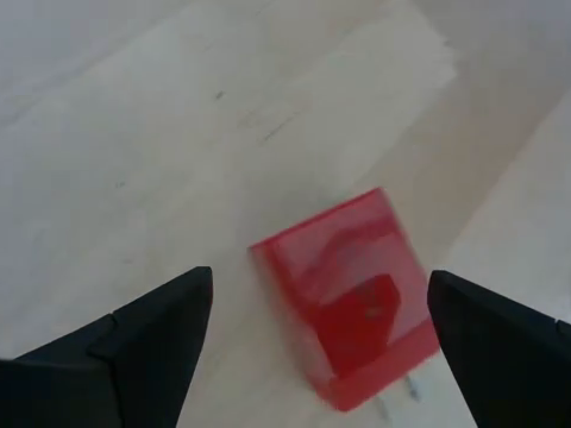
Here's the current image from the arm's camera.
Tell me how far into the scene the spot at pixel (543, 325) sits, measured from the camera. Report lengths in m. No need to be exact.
approx. 0.07 m

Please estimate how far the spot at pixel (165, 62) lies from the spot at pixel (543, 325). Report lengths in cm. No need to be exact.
approx. 14 cm

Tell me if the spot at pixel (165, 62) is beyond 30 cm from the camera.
no

